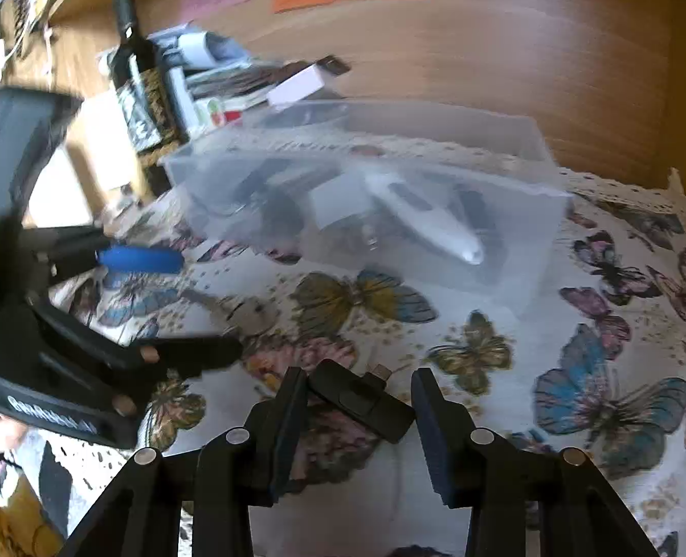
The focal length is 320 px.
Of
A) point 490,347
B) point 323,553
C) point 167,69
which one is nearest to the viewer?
point 323,553

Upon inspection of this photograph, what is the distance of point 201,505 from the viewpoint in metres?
0.048

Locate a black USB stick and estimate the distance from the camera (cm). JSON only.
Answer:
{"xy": [362, 407], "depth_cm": 11.1}

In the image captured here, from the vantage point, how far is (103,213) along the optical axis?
365mm

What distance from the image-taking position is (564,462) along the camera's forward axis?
54mm

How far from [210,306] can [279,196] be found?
77 mm

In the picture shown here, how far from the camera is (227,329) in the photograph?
0.164 m

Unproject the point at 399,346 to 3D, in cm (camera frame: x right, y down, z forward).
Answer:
(2.6, 3.2, 14.5)

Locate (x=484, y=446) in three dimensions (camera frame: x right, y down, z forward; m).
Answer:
(0.036, 0.042, 0.065)

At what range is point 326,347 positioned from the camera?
0.487 feet

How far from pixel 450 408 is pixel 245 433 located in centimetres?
6.0

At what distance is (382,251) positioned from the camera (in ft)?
0.573

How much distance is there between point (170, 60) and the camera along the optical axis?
270mm

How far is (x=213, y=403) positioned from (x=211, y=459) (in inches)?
2.92

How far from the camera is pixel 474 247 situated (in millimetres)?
144

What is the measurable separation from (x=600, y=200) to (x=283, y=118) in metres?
0.347

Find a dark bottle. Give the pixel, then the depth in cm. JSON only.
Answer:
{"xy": [138, 75], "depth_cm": 23.6}

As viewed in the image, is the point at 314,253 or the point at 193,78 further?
the point at 193,78

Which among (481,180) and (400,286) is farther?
(400,286)

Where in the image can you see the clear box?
[365,197]
